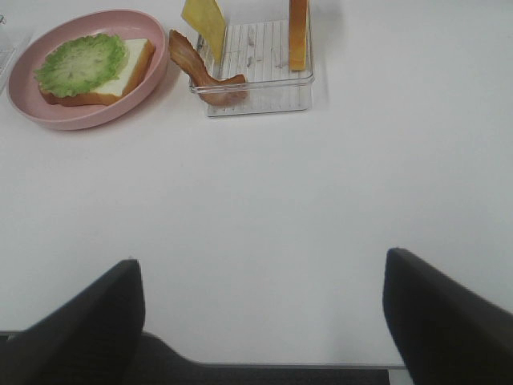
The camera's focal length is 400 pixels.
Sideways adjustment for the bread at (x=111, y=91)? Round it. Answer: 0.16 meters left.
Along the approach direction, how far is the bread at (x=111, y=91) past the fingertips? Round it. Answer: 0.38 meters.
